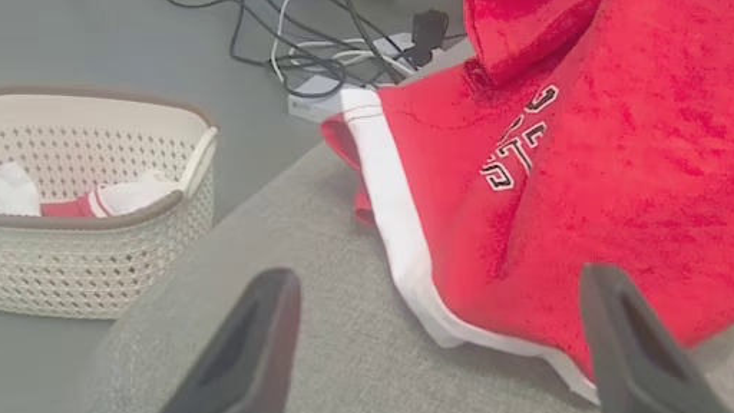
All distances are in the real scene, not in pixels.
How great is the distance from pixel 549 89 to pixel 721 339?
11.4 cm

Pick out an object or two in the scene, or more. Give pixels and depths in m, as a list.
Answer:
- red garment (651, 135): 0.231 m

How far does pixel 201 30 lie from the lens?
4.405 feet

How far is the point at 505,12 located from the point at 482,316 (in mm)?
201

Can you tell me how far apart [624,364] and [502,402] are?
15.8 cm

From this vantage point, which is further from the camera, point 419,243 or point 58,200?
point 58,200

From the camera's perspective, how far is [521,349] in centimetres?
22.7

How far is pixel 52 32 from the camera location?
4.294 feet

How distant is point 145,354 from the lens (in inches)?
10.44

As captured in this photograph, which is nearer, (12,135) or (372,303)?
(372,303)

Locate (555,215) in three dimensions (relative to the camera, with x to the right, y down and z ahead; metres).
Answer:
(0.062, 0.003, 0.230)

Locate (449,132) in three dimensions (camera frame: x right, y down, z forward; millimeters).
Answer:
(37, -33, 318)

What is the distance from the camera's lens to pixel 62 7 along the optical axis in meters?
1.40

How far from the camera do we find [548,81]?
0.935 ft

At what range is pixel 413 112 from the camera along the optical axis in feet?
1.07

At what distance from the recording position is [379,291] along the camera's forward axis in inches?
10.66

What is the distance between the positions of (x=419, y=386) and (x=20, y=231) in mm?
575
